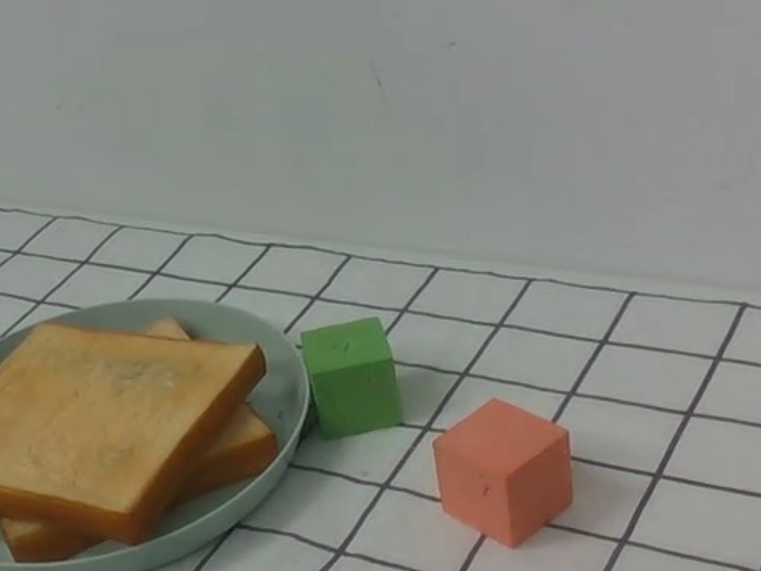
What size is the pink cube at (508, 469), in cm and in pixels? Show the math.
Real span ≈ 5.3 cm
Edge pixels: (449, 511), (563, 430)
Span in pixels = sqrt((563 - 449)^2 + (511 - 430)^2) = 140 px
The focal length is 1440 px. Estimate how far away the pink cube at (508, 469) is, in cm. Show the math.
Depth = focal length * real span / span in pixels = 1440 * 5.3 / 140 = 54.5 cm
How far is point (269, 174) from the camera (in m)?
0.730
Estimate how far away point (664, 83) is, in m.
0.590
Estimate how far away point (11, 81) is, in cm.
78.8
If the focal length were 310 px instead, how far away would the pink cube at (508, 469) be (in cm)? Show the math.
Depth = focal length * real span / span in pixels = 310 * 5.3 / 140 = 11.7 cm
